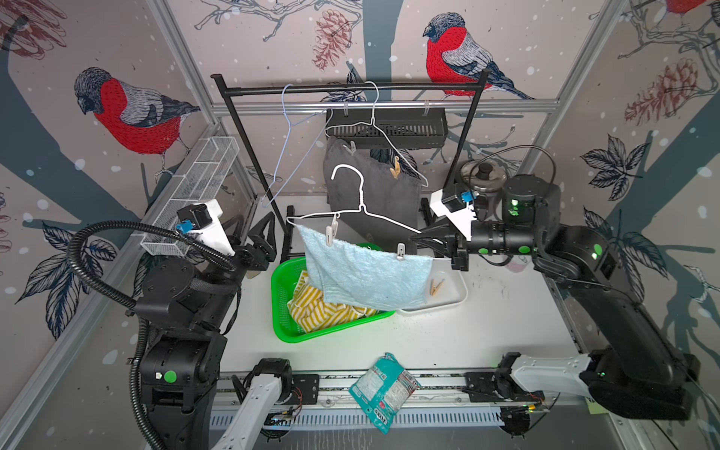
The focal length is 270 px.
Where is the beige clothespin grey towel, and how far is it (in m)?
(353, 149), 0.817 m
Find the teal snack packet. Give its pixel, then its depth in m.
(386, 389), 0.717 m
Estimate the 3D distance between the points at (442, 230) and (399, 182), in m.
0.319
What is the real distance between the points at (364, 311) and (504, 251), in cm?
51.1
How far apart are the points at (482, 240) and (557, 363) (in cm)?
34.1
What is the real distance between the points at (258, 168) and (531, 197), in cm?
71.6
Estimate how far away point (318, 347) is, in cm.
83.6
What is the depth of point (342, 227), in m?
1.113
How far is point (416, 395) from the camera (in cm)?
74.1
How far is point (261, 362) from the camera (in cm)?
67.4
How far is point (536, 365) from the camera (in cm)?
59.8
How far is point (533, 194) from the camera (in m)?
0.368
